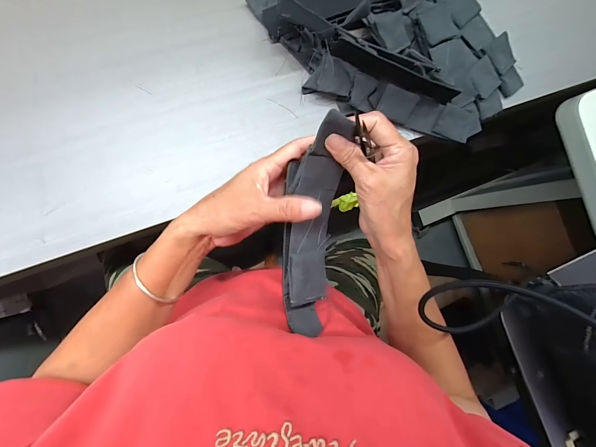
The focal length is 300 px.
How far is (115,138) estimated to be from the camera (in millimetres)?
411

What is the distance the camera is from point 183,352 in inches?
8.30

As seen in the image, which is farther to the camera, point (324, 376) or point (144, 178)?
point (144, 178)

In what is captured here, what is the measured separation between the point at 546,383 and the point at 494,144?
98.4cm

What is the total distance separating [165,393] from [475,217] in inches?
44.74

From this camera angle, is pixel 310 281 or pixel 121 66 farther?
pixel 121 66

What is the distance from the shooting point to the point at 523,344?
14.19 inches

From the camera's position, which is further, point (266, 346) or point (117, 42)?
point (117, 42)

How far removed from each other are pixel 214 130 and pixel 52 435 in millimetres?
364

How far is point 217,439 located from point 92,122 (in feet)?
1.392

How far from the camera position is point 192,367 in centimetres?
20.0

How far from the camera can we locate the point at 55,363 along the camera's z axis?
0.867 feet

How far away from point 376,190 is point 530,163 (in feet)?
3.696

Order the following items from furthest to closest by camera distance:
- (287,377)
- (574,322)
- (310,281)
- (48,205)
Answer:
(48,205) → (574,322) → (310,281) → (287,377)

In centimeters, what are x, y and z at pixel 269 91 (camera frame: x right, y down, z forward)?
(-4.1, -19.2, 43.3)

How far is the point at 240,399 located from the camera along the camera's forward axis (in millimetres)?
192

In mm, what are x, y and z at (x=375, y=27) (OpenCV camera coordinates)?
(111, -279, 424)

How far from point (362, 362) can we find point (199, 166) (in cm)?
32.9

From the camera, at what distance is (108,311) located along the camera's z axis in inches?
10.60

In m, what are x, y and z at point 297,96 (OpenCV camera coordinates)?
(0.000, -0.187, 0.436)

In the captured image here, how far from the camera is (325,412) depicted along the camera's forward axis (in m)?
0.204

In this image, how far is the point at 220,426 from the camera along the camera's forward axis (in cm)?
17.6

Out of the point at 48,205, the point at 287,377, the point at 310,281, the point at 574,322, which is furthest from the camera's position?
the point at 48,205
